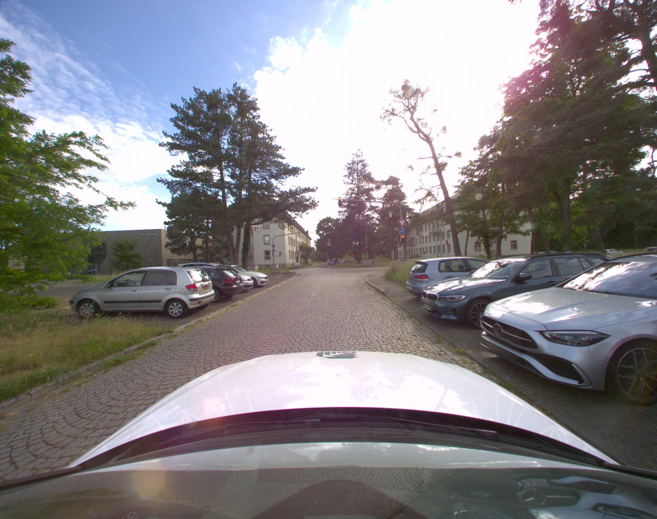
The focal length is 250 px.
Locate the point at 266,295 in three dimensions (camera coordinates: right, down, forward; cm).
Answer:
(-321, 177, 1180)

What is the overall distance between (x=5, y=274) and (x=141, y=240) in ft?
199

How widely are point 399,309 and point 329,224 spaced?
190 ft

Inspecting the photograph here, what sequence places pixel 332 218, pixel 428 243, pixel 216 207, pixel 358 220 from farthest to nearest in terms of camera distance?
pixel 428 243
pixel 332 218
pixel 358 220
pixel 216 207

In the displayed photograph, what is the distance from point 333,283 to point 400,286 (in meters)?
5.09

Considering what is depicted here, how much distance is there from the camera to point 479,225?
95.0 feet

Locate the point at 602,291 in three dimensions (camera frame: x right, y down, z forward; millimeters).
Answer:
(3629, 446, 3310)

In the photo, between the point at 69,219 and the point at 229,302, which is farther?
the point at 229,302

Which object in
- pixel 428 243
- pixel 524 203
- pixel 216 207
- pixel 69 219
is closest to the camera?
pixel 69 219

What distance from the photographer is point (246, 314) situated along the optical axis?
24.2 ft

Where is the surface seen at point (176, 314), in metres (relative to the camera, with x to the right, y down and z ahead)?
(-4.61, 1.65, 7.25)

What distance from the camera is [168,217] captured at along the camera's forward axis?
159ft

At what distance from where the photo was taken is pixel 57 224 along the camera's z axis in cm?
642

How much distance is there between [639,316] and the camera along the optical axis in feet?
8.51

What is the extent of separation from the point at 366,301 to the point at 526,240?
63979 mm

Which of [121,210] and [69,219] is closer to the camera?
[69,219]

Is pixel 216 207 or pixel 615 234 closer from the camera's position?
pixel 216 207

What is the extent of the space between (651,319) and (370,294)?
27.3 ft

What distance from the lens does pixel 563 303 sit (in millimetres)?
3064

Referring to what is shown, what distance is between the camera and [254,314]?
734 centimetres

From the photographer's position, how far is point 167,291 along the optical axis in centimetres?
719

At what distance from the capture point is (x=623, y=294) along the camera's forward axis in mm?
3116

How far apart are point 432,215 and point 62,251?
85.7ft
